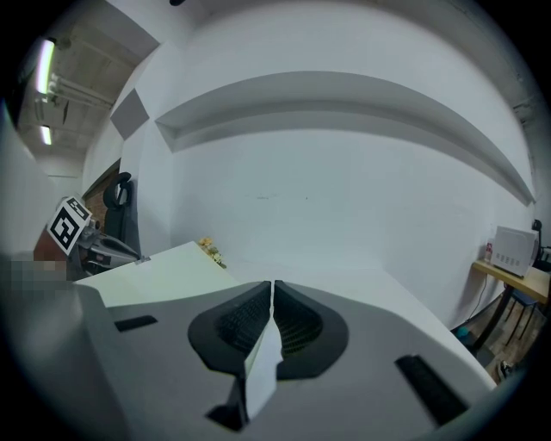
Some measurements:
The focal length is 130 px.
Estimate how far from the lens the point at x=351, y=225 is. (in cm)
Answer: 47 cm
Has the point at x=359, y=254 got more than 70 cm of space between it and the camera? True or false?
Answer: false
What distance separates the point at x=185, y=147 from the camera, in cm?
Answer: 59 cm
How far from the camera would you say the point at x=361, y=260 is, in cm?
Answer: 47 cm
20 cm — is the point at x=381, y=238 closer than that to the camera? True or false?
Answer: false
